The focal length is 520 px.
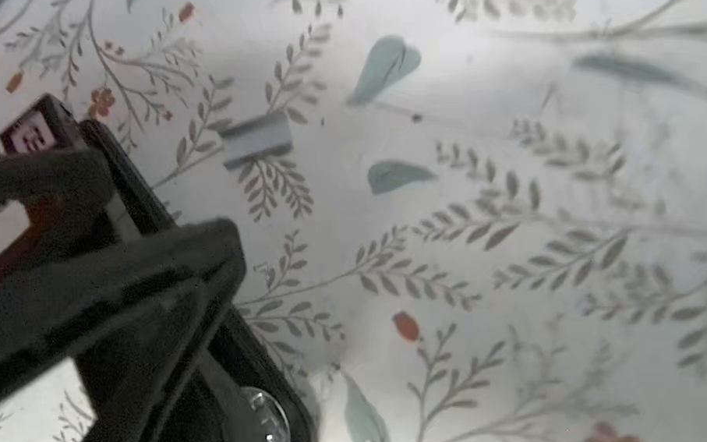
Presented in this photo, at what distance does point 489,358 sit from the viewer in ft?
0.551

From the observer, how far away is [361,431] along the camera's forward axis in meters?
0.167

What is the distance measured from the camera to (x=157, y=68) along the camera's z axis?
8.28 inches

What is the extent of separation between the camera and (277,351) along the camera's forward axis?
0.176m

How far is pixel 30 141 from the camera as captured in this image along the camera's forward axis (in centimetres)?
16.5

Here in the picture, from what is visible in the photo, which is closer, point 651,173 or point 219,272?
point 219,272

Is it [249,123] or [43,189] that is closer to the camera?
[43,189]

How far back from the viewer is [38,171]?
0.124 meters

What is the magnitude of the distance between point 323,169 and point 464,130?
0.050 meters

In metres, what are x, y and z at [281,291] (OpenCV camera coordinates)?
(-0.026, 0.023, 0.181)

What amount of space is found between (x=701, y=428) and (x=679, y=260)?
0.143ft

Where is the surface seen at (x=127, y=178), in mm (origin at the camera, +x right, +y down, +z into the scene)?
(-88, -16, 193)

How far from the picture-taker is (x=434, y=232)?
180mm

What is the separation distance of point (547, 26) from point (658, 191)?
0.064 meters

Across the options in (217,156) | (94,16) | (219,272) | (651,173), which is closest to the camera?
(219,272)

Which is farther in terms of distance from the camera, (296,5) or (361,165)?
(296,5)

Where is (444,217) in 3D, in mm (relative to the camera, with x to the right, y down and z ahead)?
(29, -1, 181)

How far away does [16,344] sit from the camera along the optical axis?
65 millimetres

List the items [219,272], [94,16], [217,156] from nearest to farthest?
1. [219,272]
2. [217,156]
3. [94,16]

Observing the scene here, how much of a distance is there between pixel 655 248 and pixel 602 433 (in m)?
0.054

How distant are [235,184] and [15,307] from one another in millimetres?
126

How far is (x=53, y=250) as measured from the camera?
0.132m

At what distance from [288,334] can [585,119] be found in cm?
11.9
